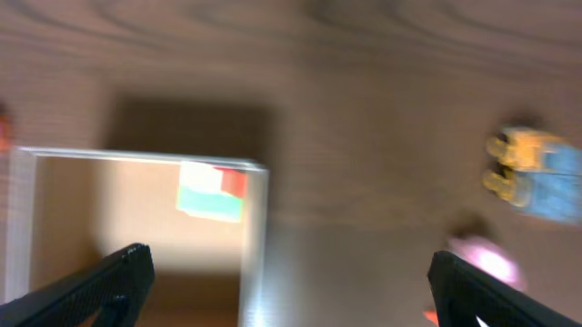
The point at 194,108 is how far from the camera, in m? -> About 0.340 meters.
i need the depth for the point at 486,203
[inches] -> About 14.9 inches.
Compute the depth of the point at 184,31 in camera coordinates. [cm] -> About 33.6 centimeters.
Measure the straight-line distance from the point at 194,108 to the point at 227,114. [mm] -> About 39 millimeters.
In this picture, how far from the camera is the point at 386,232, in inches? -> About 14.4 inches.
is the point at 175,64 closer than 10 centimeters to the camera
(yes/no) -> No.
